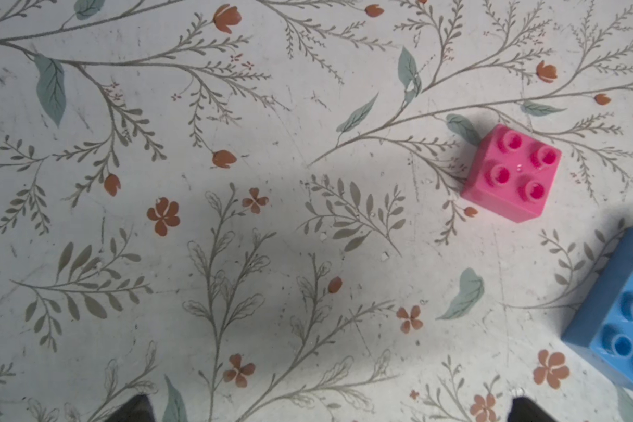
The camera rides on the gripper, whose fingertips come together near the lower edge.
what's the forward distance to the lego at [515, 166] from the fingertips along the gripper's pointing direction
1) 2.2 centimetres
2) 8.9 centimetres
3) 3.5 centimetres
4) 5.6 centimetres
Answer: 2
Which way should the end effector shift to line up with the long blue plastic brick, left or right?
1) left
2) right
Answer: 2
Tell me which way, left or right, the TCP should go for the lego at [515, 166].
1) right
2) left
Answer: 1
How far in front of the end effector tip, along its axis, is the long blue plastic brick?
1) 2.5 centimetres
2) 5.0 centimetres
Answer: 2
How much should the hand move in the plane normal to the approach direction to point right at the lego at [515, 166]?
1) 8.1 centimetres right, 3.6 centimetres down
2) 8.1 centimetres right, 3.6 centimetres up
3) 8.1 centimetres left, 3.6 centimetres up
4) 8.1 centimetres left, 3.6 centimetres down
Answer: 2
